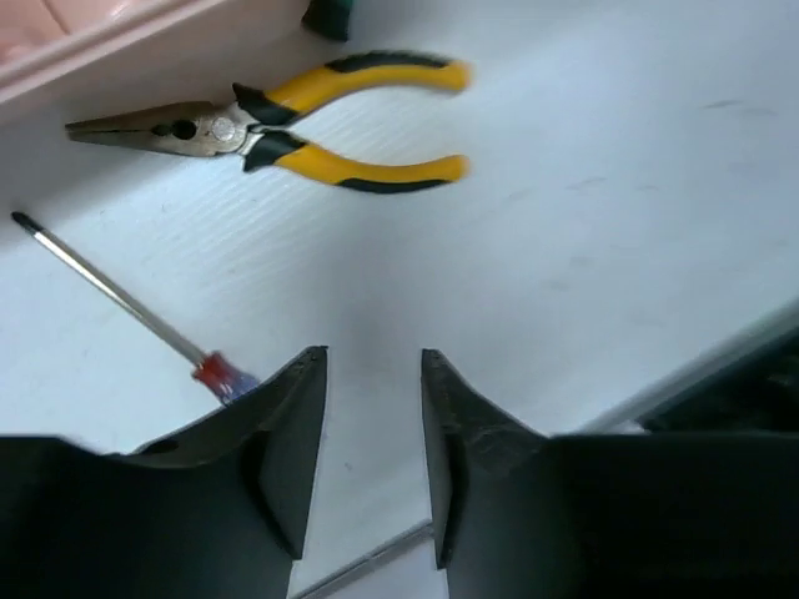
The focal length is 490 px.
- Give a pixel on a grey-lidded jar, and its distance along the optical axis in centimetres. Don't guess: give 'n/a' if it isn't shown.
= n/a
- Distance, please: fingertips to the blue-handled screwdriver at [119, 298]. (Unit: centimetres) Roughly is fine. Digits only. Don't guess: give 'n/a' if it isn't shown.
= 14
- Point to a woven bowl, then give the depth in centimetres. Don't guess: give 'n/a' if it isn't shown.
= n/a
